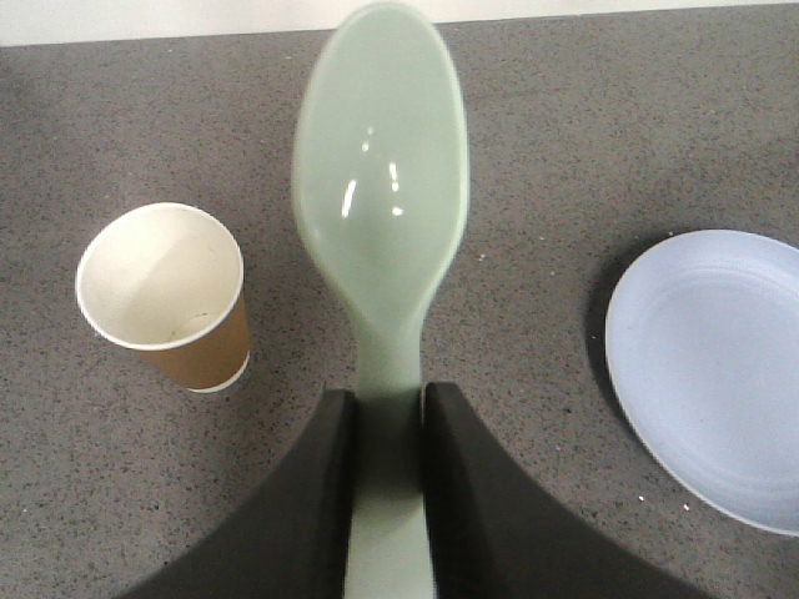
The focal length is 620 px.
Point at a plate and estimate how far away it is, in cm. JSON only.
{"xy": [723, 376], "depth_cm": 45.6}
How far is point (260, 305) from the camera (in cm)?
47.2
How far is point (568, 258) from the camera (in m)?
0.507
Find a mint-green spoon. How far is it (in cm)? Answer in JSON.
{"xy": [381, 200], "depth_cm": 12.0}
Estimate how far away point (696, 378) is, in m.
0.454
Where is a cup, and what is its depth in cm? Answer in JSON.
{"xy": [169, 296], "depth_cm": 42.3}
